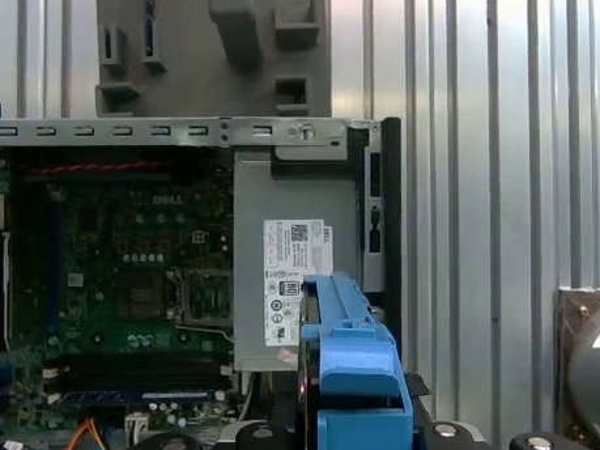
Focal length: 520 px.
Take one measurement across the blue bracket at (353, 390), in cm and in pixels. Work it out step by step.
Real size ≈ 2.1 cm
Endpoints: (320, 394), (405, 385)
Apparent size = √((405 − 320)² + (394 − 385)²) = 85 px
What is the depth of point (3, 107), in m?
0.470
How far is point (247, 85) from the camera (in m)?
0.473
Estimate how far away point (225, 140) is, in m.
0.309
